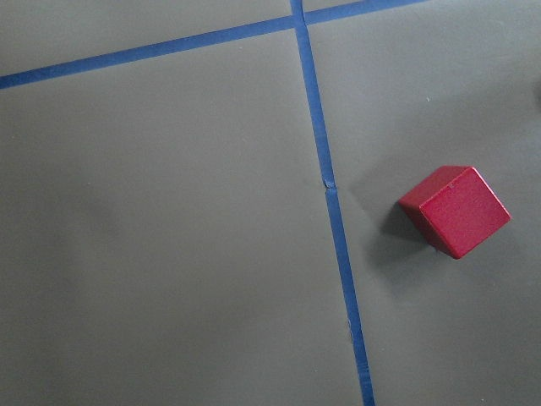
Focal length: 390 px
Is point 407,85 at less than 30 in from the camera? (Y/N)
Y.
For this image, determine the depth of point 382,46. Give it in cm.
31.1 cm.
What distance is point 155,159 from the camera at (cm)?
32.0 cm.
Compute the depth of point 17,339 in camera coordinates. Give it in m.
0.334 m.
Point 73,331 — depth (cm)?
33.3 cm.
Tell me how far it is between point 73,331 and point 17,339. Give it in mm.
49 mm.
